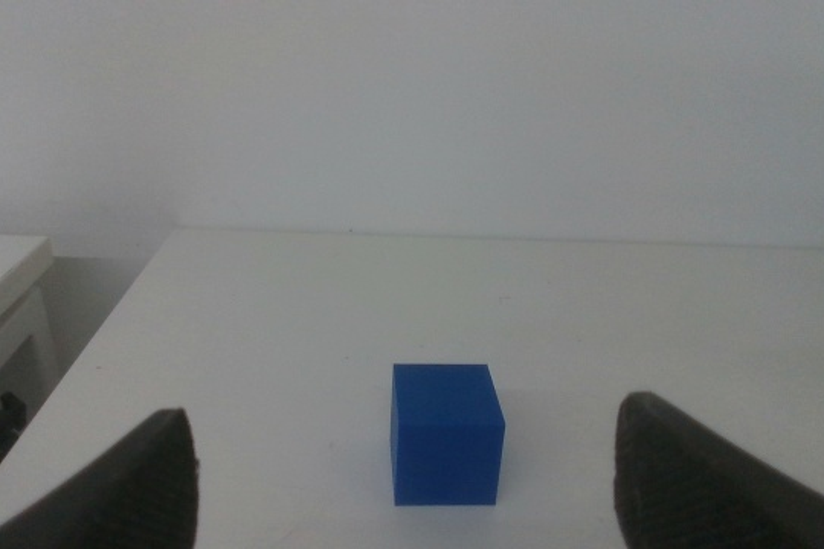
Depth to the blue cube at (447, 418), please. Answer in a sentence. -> The blue cube at (447, 418) is at a depth of 12.7 in.
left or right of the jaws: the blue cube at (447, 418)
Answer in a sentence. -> The blue cube at (447, 418) lies to the gripper's right.
